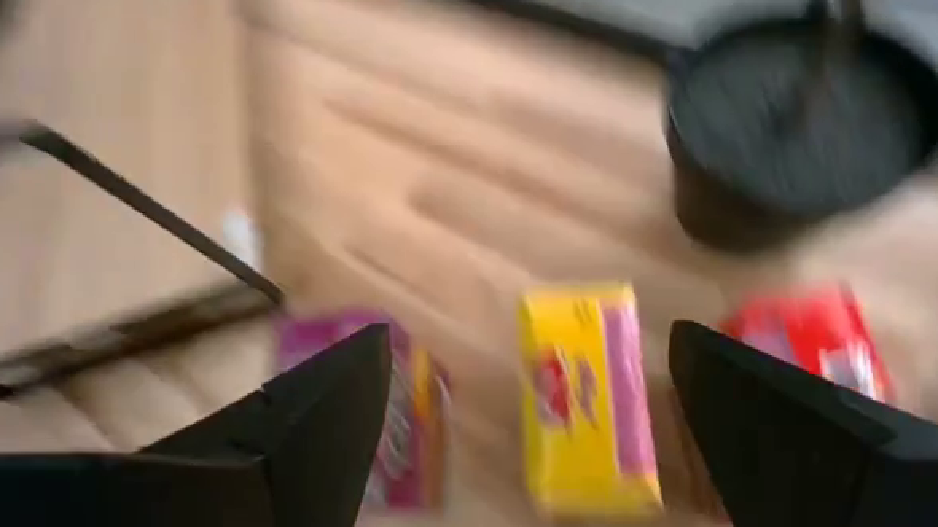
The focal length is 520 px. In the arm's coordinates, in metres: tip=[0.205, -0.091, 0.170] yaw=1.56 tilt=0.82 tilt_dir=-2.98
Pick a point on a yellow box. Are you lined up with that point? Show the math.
Yellow box: pixel (588, 395)
Spot straight below the gripper: (557, 394)
Offset right in the picture ~ 0.009 m
Offset up in the picture ~ 0.000 m
Picture right, in the arm's axes = (cos(yaw), sin(yaw)) = (cos(1.56), sin(1.56)) = (0.011, 1.000)
Picture up, in the arm's axes = (-sin(yaw), cos(yaw)) = (-1.000, 0.011)
Move = offset right * picture right + offset up * picture up = 0.009 * (0.011, 1.000) + 0.000 * (-1.000, 0.011) = (0.000, 0.009) m
Goal = tip + move = (0.205, -0.091) + (0.000, 0.009) = (0.205, -0.082) m
Distance to move = sqrt(0.000**2 + 0.009**2) = 0.009 m
Lined up (within 0.02 m)? 0.009 < 0.02, so yes
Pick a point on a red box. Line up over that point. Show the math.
Red box: pixel (805, 336)
Spot straight below the gripper: (557, 394)
Offset right in the picture ~ 0.080 m
Offset up in the picture ~ 0.018 m
Picture right, in the arm's axes = (cos(yaw), sin(yaw)) = (cos(1.56), sin(1.56)) = (0.011, 1.000)
Picture up, in the arm's axes = (-sin(yaw), cos(yaw)) = (-1.000, 0.011)
Move = offset right * picture right + offset up * picture up = 0.080 * (0.011, 1.000) + 0.018 * (-1.000, 0.011) = (-0.017, 0.080) m
Goal = tip + move = (0.205, -0.091) + (-0.017, 0.080) = (0.188, -0.011) m
Distance to move = sqrt((-0.017)**2 + 0.080**2) = 0.082 m
Lined up already (within 0.02 m)? 0.082 >= 0.02, so no
